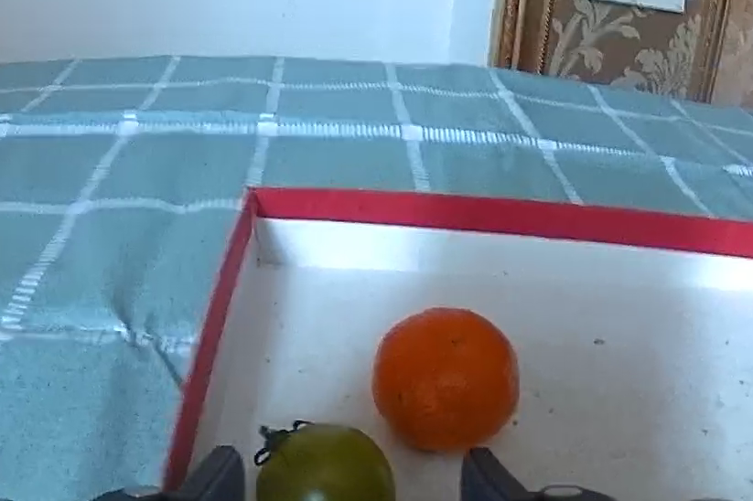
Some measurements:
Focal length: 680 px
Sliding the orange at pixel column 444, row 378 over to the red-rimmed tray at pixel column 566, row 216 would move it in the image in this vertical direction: up.
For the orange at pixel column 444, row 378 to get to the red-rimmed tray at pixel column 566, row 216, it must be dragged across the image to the right.
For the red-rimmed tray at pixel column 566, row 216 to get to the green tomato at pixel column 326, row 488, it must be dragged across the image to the left.
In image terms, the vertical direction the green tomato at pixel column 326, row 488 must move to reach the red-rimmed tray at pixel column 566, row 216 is up.
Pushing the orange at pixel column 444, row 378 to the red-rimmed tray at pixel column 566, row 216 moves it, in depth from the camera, farther
